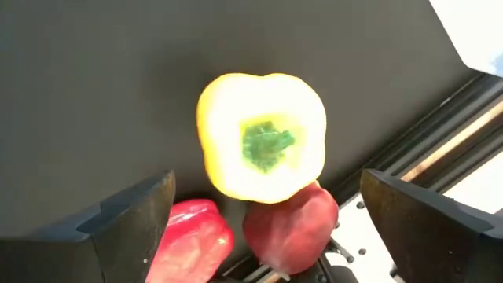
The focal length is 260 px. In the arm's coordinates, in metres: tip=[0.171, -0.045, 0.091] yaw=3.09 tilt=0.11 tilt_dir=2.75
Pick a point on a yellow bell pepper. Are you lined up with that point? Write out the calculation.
Yellow bell pepper: pixel (263, 147)
Where the gripper would land: (266, 157)
Gap right in the image ≈ -0.002 m
Gap up in the image ≈ 0.005 m
Image right, in the arm's axes = (cos(yaw), sin(yaw)) = (cos(3.09), sin(3.09)) = (-0.999, 0.052)
Image up, in the arm's axes = (-sin(yaw), cos(yaw)) = (-0.052, -0.999)
Move = gap right · image right + gap up · image up = -0.002 · (-0.999, 0.052) + 0.005 · (-0.052, -0.999) = (0.002, -0.005) m
Goal = tip + move = (0.171, -0.045) + (0.002, -0.005) = (0.173, -0.050) m
Distance to move = √(0.002² + (-0.005)²) = 0.005 m
Lined up (within 0.02 m)? 0.005 < 0.02, so yes
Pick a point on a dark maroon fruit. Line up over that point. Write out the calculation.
Dark maroon fruit: pixel (290, 228)
Where the gripper would land: (266, 157)
Gap right in the image ≈ 0.024 m
Gap up in the image ≈ -0.071 m
Image right, in the arm's axes = (cos(yaw), sin(yaw)) = (cos(3.09), sin(3.09)) = (-0.999, 0.052)
Image up, in the arm's axes = (-sin(yaw), cos(yaw)) = (-0.052, -0.999)
Move = gap right · image right + gap up · image up = 0.024 · (-0.999, 0.052) + (-0.071) · (-0.052, -0.999) = (-0.020, 0.072) m
Goal = tip + move = (0.171, -0.045) + (-0.020, 0.072) = (0.151, 0.027) m
Distance to move = √((-0.020)² + 0.072²) = 0.075 m
Lined up before moving (within 0.02 m)? 0.075 ≥ 0.02, so no
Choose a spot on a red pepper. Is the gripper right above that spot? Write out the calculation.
Red pepper: pixel (189, 244)
Where the gripper would land: (266, 157)
Gap right in the image ≈ -0.051 m
Gap up in the image ≈ -0.082 m
Image right, in the arm's axes = (cos(yaw), sin(yaw)) = (cos(3.09), sin(3.09)) = (-0.999, 0.052)
Image up, in the arm's axes = (-sin(yaw), cos(yaw)) = (-0.052, -0.999)
Move = gap right · image right + gap up · image up = -0.051 · (-0.999, 0.052) + (-0.082) · (-0.052, -0.999) = (0.055, 0.079) m
Goal = tip + move = (0.171, -0.045) + (0.055, 0.079) = (0.226, 0.034) m
Distance to move = √(0.055² + 0.079²) = 0.096 m
Lined up (within 0.02 m)? 0.096 ≥ 0.02, so no
